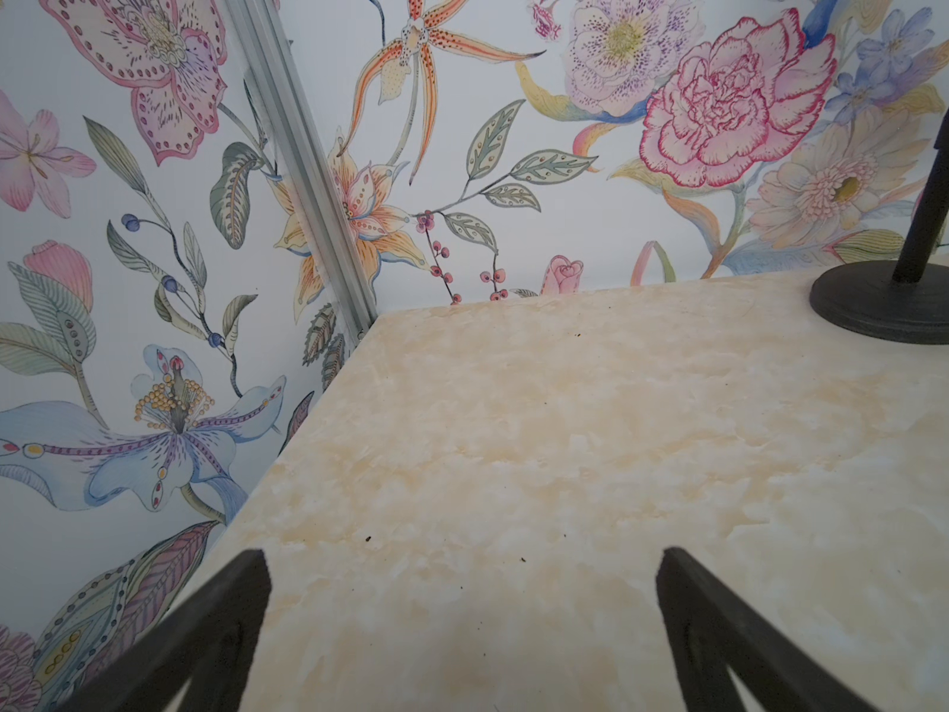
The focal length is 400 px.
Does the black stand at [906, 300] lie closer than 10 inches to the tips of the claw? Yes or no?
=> No.
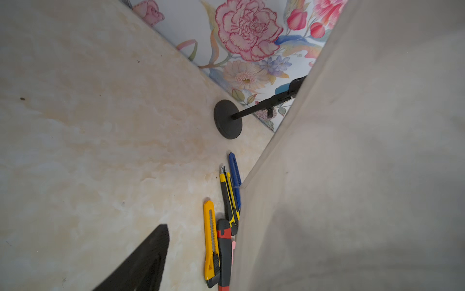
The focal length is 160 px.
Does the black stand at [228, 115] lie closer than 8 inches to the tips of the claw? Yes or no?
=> No.
